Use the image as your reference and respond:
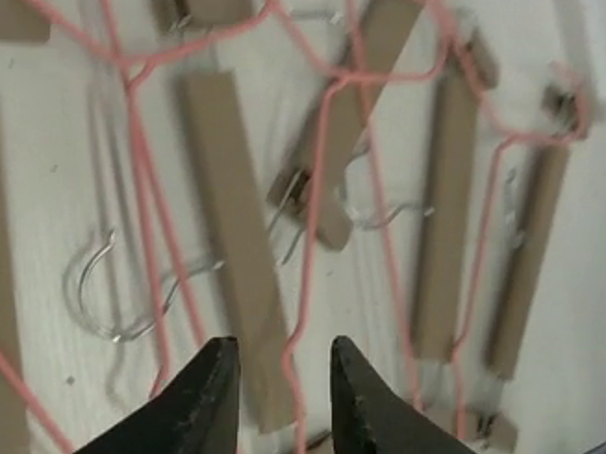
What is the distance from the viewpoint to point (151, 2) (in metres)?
0.354

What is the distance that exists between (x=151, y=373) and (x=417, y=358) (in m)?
0.181

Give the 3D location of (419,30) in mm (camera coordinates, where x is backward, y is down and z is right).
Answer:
(-481, -127, 75)

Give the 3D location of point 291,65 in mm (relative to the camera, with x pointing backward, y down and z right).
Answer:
(-410, -90, -7)

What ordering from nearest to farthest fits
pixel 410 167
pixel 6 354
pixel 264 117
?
pixel 6 354 < pixel 264 117 < pixel 410 167

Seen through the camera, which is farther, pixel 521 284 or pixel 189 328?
pixel 521 284

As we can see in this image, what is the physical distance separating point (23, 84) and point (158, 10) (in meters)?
0.080

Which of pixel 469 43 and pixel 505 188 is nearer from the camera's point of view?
pixel 469 43

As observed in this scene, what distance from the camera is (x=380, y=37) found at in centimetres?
44.1

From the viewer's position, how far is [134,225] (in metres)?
0.344

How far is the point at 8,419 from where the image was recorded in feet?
0.950

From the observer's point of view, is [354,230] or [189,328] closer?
[189,328]

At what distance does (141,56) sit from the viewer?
348mm

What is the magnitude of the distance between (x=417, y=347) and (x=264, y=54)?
201 millimetres

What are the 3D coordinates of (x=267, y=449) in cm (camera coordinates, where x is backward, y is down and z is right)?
(-38.7, 12.1, -1.9)

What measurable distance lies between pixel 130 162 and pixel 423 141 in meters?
0.211

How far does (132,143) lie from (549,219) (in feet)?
1.096

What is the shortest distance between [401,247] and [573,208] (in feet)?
0.692

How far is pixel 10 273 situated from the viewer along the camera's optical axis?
0.292 m

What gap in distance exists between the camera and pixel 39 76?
31.7 cm

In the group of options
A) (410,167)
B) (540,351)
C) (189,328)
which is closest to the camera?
(189,328)

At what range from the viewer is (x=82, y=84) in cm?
33.0

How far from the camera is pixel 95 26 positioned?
33.6 cm
